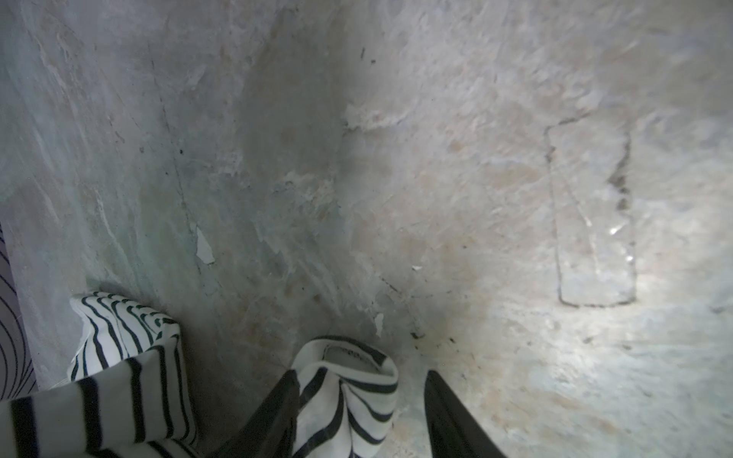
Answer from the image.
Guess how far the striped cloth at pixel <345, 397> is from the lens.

109mm

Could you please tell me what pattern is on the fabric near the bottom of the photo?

It has black and white stripes.

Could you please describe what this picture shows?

A worn, mottled grey surface with scuffs and a rectangular outline on it, with black-and-white striped fabric and two dark gripper fingertips along the bottom edge.

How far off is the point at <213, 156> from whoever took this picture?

134mm

